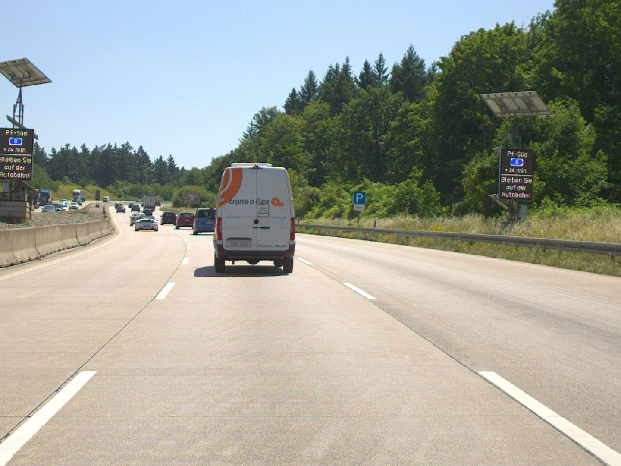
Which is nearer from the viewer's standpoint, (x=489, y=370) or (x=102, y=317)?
(x=489, y=370)

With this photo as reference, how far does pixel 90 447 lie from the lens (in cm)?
967

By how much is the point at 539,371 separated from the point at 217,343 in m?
4.43

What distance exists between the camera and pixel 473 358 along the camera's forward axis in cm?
1561

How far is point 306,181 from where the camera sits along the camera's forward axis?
1365 inches

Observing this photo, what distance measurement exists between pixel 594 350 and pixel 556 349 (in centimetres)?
43

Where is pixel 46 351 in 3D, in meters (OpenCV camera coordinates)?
(-2.89, 1.29, 16.12)

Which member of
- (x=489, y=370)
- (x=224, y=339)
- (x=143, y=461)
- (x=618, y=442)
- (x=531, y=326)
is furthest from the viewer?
(x=531, y=326)

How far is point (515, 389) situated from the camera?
12893mm

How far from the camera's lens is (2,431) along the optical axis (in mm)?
10161

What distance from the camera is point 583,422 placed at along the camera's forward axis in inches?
430

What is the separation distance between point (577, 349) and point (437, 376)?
3337mm

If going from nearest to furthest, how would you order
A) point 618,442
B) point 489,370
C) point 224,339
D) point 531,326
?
point 618,442 → point 489,370 → point 224,339 → point 531,326

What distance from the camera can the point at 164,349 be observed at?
16448mm

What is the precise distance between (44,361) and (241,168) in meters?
19.7

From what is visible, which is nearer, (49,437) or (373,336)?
(49,437)

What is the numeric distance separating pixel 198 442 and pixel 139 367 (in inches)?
191

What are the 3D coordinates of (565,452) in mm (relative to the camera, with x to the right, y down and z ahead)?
(1624, 1392, 9470)

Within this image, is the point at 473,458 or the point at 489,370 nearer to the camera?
the point at 473,458

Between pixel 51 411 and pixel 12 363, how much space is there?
3827 mm

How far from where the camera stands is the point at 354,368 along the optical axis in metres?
14.5

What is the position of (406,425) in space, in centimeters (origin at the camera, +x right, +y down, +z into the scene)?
(69, 137, 1063)

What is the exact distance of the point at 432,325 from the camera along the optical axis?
19.9 meters
